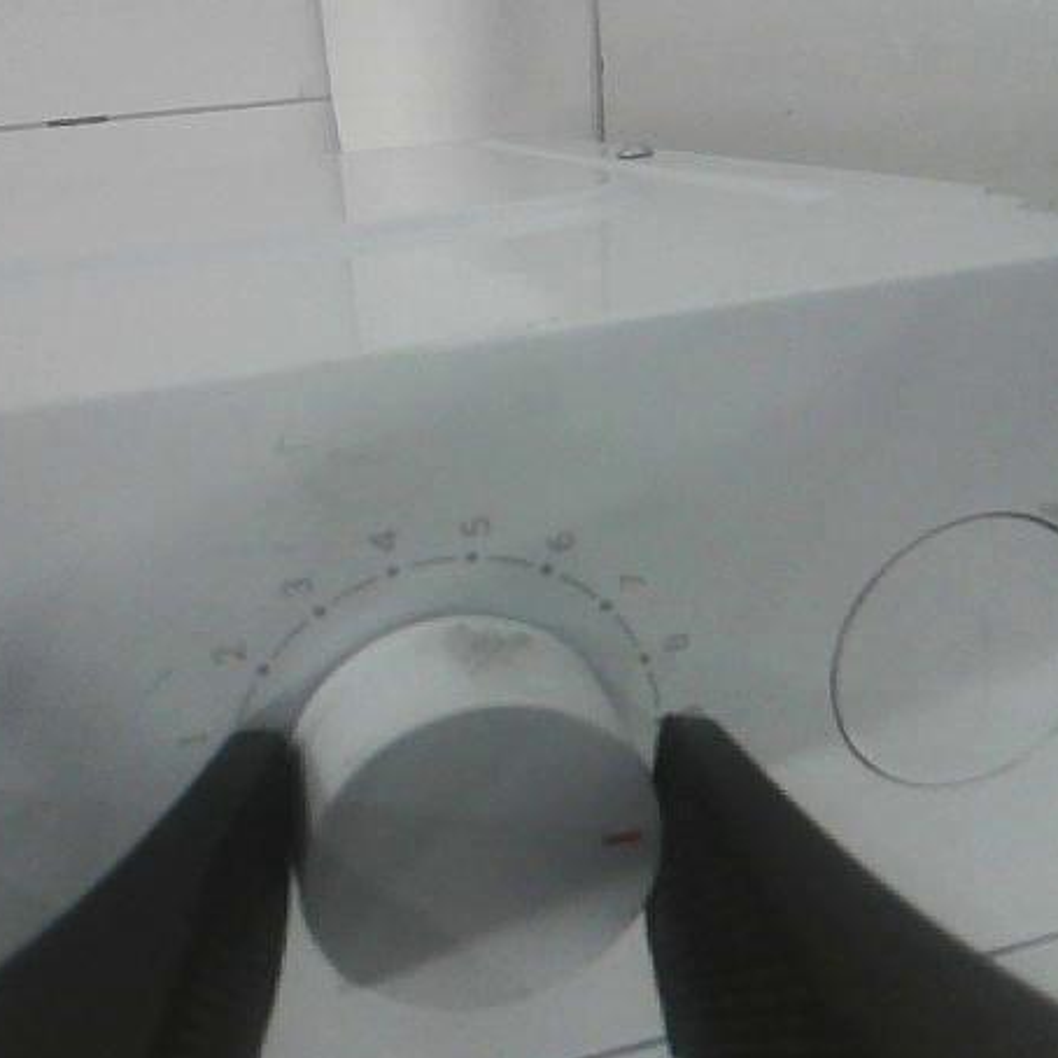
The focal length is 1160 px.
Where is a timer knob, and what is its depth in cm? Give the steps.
Location: (481, 851)
Edge pixels: (472, 615), (485, 1004)
Span in the image = √((485 - 472)² + (1004 - 615)²) = 389 px
Real span ≈ 3.7 cm
Distance = focal length × real span / span in the image = 1160 × 3.7 / 389 = 11.0 cm
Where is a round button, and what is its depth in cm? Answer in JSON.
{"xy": [972, 635], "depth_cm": 13.4}
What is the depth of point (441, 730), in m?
0.101
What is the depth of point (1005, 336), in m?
0.125
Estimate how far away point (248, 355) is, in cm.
11.1
